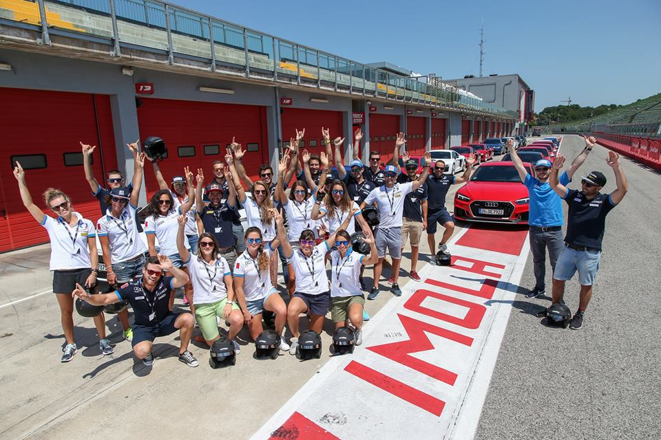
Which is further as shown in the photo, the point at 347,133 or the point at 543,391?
the point at 347,133

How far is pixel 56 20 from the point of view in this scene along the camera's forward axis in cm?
802

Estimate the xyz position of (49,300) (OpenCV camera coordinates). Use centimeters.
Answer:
(-442, 126, 603)

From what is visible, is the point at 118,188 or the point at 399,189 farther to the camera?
the point at 399,189

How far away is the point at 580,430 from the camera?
310 centimetres

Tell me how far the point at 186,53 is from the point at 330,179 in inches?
265

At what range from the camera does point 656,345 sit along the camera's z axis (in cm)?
430

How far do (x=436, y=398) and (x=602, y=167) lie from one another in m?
28.0

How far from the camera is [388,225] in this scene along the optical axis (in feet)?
19.6

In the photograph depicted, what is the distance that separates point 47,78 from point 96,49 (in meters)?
1.33

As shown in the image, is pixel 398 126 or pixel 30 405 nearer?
pixel 30 405

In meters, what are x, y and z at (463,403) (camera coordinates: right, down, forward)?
(1.20, 1.66, 3.46)

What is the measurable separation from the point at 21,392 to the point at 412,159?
6.24 metres

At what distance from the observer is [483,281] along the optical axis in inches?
255

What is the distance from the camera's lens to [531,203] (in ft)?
18.3

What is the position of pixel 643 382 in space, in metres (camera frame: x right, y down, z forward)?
(2.99, 1.56, 3.66)

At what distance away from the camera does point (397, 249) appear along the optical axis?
19.5 ft

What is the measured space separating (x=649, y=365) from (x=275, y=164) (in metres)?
13.9

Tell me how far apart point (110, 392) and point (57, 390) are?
57cm

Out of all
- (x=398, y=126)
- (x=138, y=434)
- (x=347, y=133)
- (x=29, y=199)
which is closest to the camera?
(x=138, y=434)

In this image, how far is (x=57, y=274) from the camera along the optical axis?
422cm

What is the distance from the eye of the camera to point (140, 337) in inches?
160

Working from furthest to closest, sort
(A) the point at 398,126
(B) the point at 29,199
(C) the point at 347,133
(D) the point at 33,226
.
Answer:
1. (A) the point at 398,126
2. (C) the point at 347,133
3. (D) the point at 33,226
4. (B) the point at 29,199
